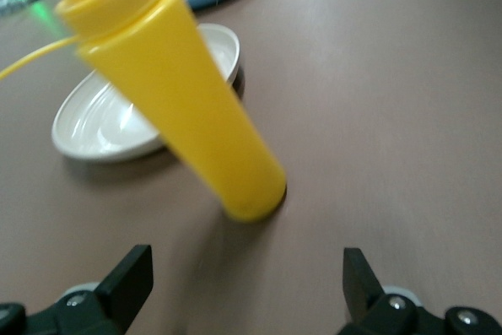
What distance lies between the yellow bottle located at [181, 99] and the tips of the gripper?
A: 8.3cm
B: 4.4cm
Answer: A
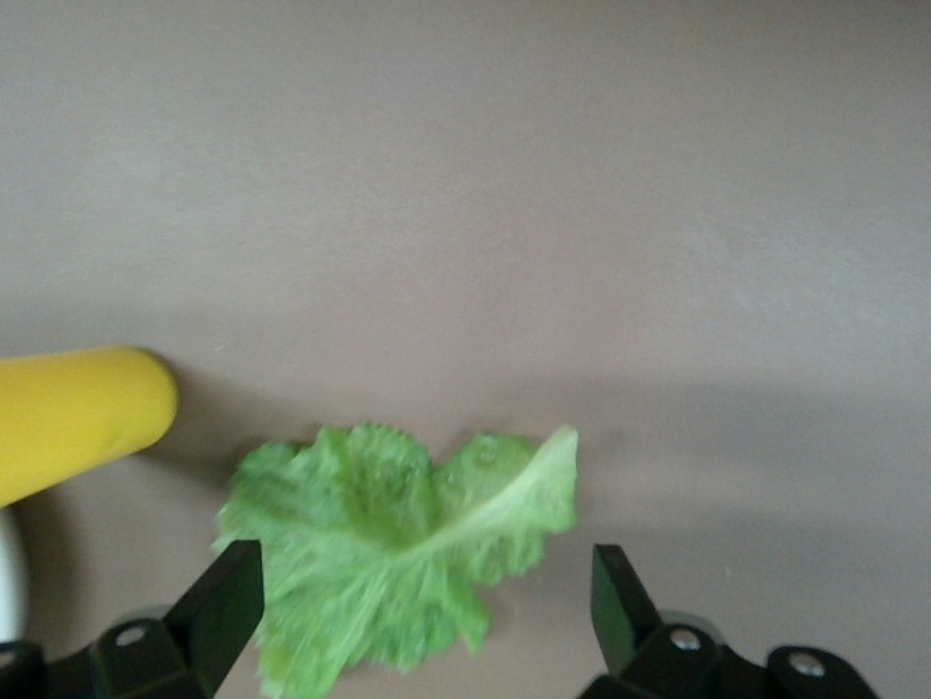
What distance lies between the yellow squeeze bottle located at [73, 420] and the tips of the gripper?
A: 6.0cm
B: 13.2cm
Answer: B
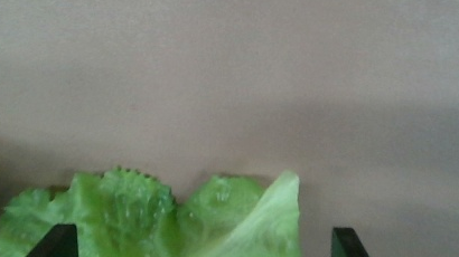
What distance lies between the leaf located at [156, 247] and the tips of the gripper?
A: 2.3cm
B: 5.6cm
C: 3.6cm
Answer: B
